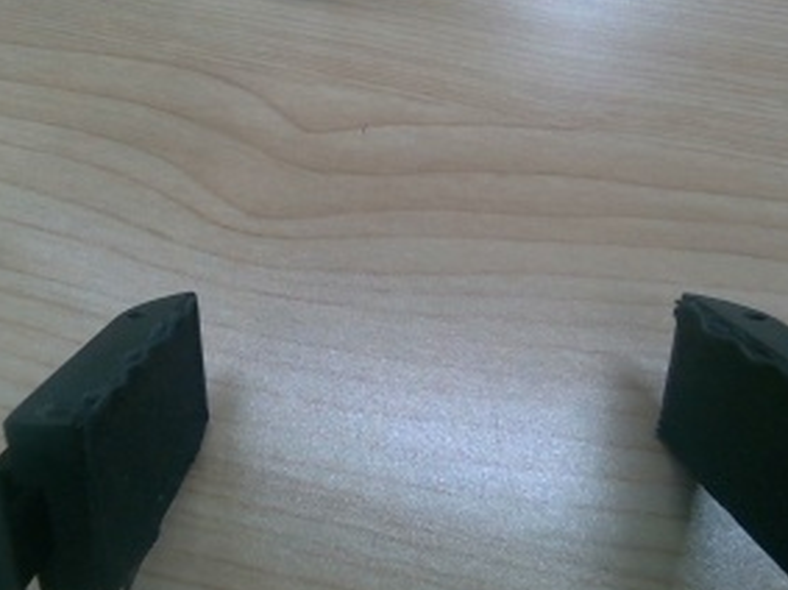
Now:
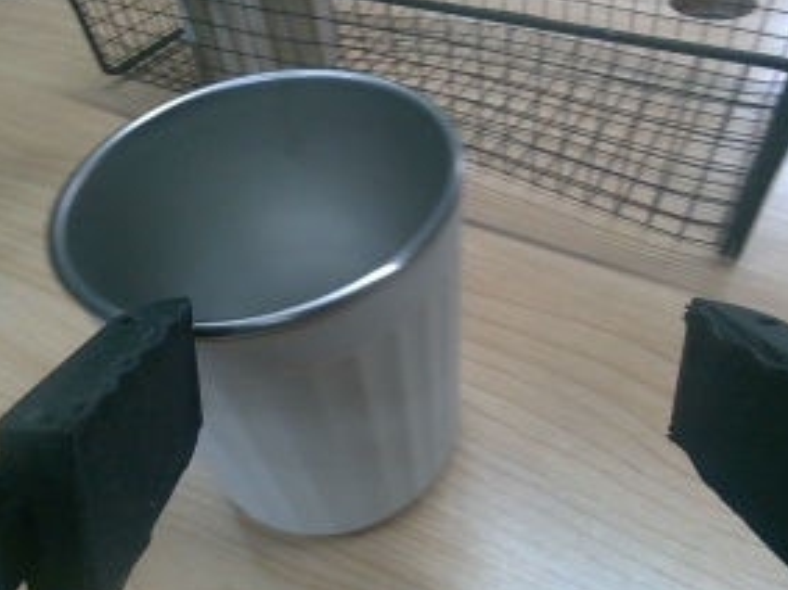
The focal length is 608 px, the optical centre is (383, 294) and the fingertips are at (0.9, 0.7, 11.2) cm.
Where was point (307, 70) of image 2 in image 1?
out of view
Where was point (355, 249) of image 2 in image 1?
out of view
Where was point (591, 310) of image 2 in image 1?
[138, 37]
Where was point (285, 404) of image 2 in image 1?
out of view
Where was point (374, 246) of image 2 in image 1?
out of view
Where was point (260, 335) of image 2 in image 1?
out of view
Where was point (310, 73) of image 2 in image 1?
out of view
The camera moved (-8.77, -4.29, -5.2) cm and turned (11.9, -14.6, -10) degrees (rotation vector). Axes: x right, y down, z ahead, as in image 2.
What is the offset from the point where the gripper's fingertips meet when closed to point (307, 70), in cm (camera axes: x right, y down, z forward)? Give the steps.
In image 1: out of view, so can't triangulate
Estimated depth ≈ 15.6 cm
Right of the camera = (x − centre x) × depth ÷ focal length = (307 − 383) × 15.6 ÷ 608 = -1.9 cm
Down from the camera = (y − centre y) × depth ÷ focal length = (70 − 294) × 15.6 ÷ 608 = -5.7 cm
From the fingertips = (right, down, depth) − fingertips = (-1.9, -5.7, 15.6) − (0.9, 0.7, 11.2) = (-2.8, -6.4, 4.4) cm
Is that point where the fingertips would close? no
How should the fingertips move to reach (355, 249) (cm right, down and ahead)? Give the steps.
In image 1: out of view, so can't triangulate
Estimated depth ≈ 18.0 cm
Right of the camera = (x − centre x) × depth ÷ focal length = (355 − 383) × 18.0 ÷ 608 = -0.8 cm
Down from the camera = (y − centre y) × depth ÷ focal length = (249 − 294) × 18.0 ÷ 608 = -1.3 cm
From the fingertips = (right, down, depth) − fingertips = (-0.8, -1.3, 18.0) − (0.9, 0.7, 11.2) = (-1.7, -2.0, 6.8) cm
Is that point where the fingertips would close? no
